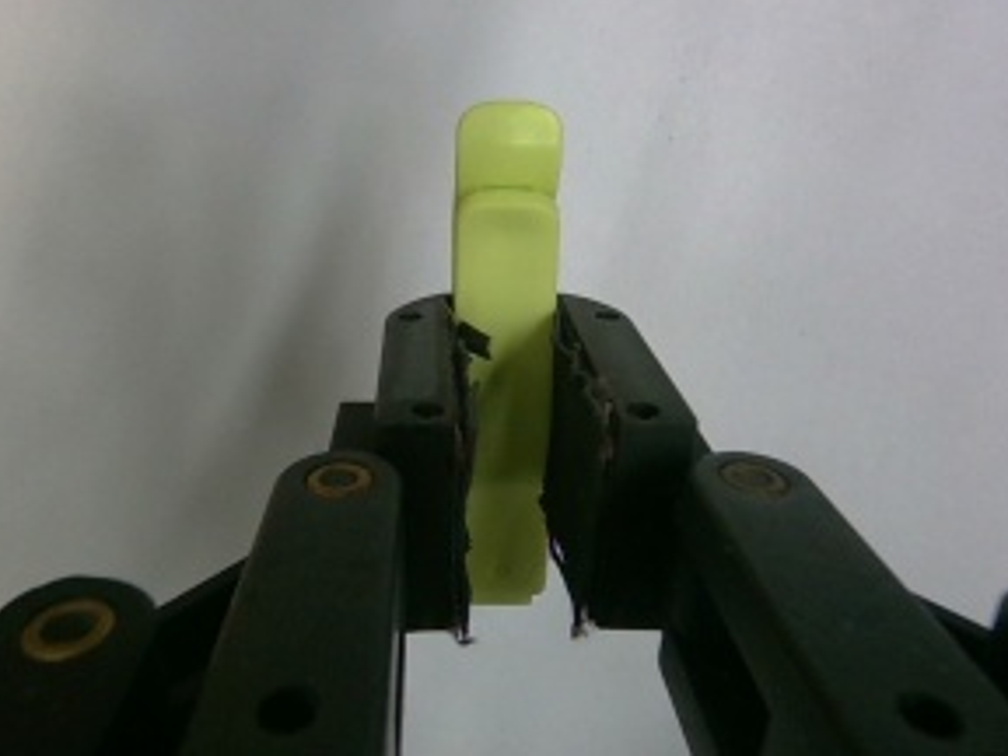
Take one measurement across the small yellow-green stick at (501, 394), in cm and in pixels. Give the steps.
Physical span ≈ 6.0 cm
Opposite edges: (495, 604), (510, 104)
Span in pixels = √((510 - 495)² + (604 - 104)²) = 500 px
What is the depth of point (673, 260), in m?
0.178
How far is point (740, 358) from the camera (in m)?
0.179
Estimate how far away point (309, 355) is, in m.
0.183
